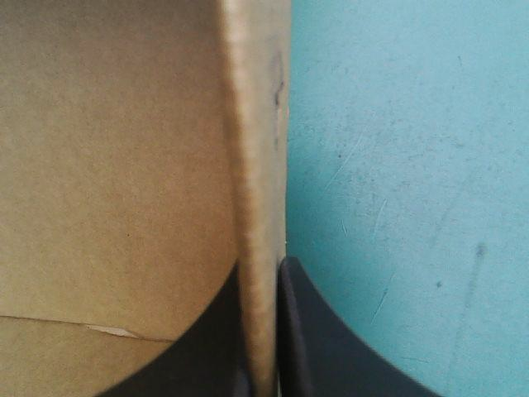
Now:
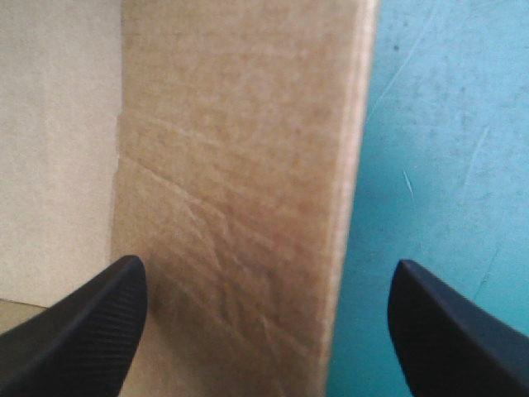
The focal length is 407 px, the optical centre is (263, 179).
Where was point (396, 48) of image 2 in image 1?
[339, 156]
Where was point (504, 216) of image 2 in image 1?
[395, 251]
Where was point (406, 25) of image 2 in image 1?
[345, 146]
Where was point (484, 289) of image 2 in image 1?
[386, 296]
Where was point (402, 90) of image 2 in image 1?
[342, 177]
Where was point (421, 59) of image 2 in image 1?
[352, 162]
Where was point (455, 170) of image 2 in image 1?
[369, 222]
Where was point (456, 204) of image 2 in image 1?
[370, 242]
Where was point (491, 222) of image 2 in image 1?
[388, 254]
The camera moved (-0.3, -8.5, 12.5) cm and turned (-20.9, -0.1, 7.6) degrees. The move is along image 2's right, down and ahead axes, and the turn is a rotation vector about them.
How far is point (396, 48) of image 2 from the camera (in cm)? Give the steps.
In image 1: (339, 156)
Lens distortion: small
Without the rotation = (339, 156) rotated by (20.9, 0.1, -7.6) degrees = (333, -14)
Parallax in x = 333 - 396 = -63 px
Pixels from centre = 333 - 263 = 70 px
Depth = (focal length * move right - pixels from centre * move ahead) / parallax = (407 * (-0.3) - 70 * 12.5) / (-63) = (-122.1 - 875) / (-63) = -997.1 / (-63) = 15.8 cm
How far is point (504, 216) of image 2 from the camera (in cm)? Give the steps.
In image 1: (395, 251)
Lens distortion: small
Without the rotation = (395, 251) rotated by (20.9, 0.1, -7.6) degrees = (396, 83)
Parallax in y = 83 - 216 = -133 px
Pixels from centre = 83 - 179 = -96 px
Depth = (focal length * move down - pixels from centre * move ahead) / parallax = (407 * (-8.5) - (-96) * 12.5) / (-133) = (-3459.5 - (-1200)) / (-133) = -2259.5 / (-133) = 17.0 cm
